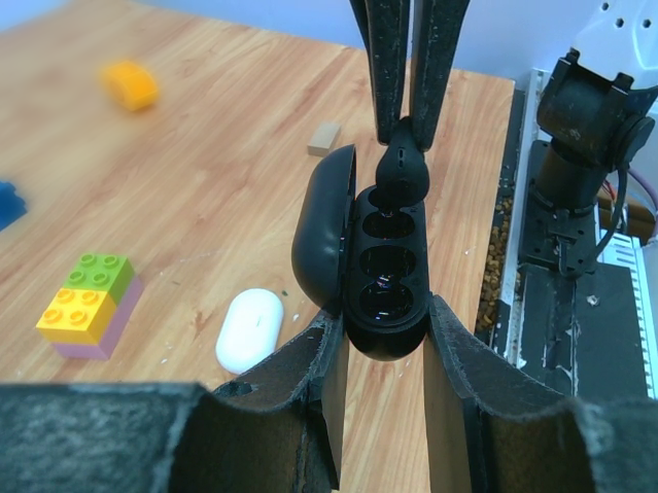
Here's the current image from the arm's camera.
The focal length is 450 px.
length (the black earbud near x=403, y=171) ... 2cm.
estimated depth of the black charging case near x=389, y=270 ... 14cm.
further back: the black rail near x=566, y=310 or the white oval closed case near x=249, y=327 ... The black rail.
